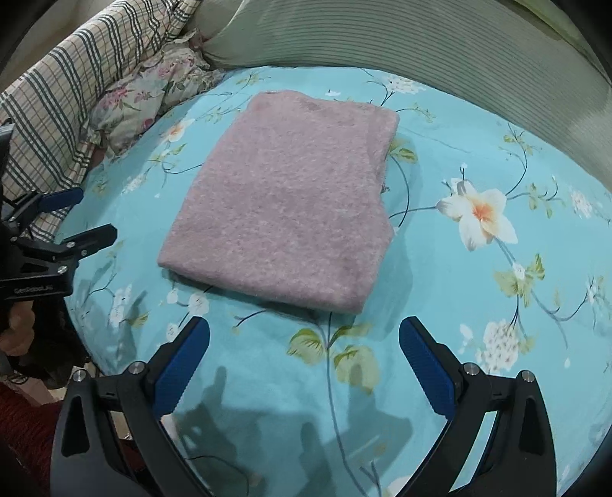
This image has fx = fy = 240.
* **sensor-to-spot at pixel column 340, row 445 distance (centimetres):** 13.4
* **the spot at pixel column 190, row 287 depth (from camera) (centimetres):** 22.5
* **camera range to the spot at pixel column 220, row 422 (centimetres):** 15.6
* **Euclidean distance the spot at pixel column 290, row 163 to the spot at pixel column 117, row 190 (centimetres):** 38.3
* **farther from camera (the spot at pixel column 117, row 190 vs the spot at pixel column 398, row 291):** spot at pixel column 117, row 190
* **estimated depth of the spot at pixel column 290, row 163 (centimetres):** 23.8
